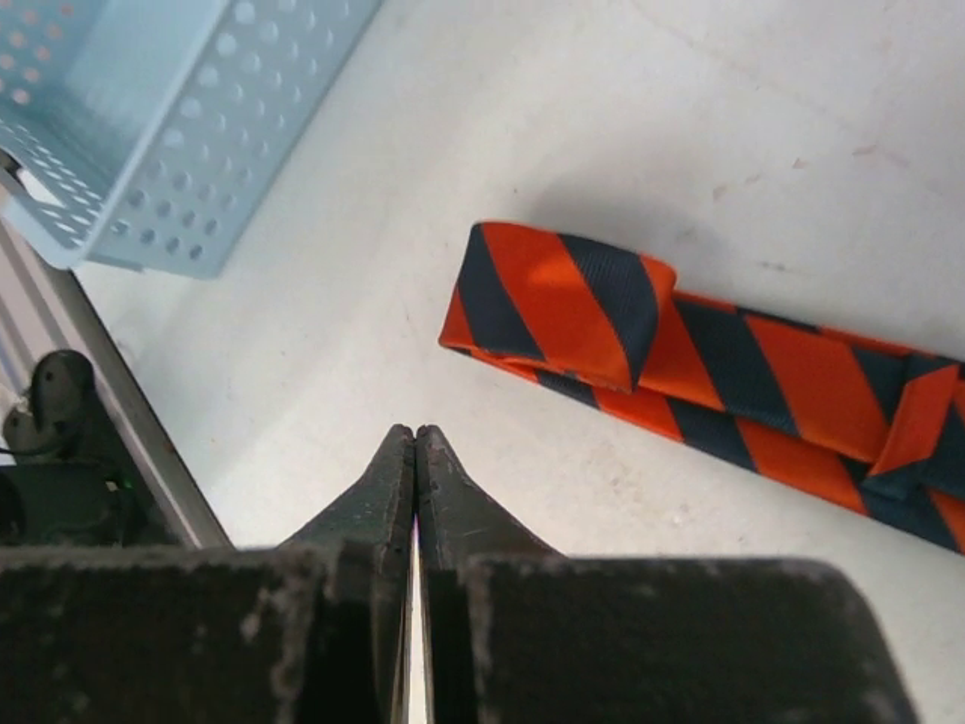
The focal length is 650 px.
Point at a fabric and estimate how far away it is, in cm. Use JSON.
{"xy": [902, 430], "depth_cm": 19.4}
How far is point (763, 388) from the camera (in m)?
0.217
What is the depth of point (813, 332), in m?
0.217
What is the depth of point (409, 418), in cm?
28.7
